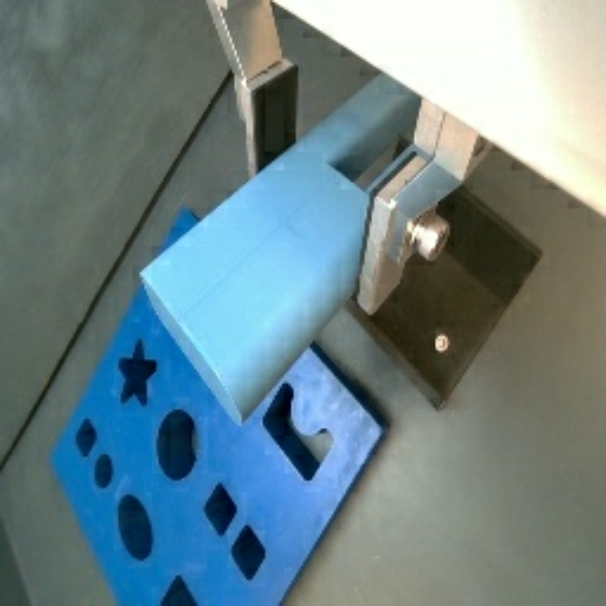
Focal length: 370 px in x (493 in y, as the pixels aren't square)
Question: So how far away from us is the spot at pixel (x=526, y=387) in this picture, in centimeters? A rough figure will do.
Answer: It's about 27cm away.

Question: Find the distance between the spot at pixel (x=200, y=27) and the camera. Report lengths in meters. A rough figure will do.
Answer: Maybe 0.38m.

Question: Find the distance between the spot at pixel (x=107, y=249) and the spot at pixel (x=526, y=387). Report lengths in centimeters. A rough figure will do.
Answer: Straight line: 42cm.

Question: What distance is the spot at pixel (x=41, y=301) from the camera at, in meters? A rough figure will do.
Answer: Roughly 0.41m.

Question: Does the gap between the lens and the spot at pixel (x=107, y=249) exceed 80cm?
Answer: No

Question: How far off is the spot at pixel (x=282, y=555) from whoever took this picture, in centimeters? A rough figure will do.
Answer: It's roughly 26cm from the lens.

